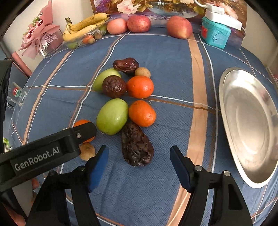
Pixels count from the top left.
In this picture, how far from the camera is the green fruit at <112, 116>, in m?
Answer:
0.127 m
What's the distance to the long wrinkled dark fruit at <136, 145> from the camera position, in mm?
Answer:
115 mm
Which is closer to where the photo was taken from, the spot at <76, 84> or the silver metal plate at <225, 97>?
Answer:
the silver metal plate at <225, 97>
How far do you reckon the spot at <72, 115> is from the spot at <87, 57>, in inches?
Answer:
7.3 in
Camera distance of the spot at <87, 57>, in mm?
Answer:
244 mm
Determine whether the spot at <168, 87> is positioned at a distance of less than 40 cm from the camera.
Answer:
yep
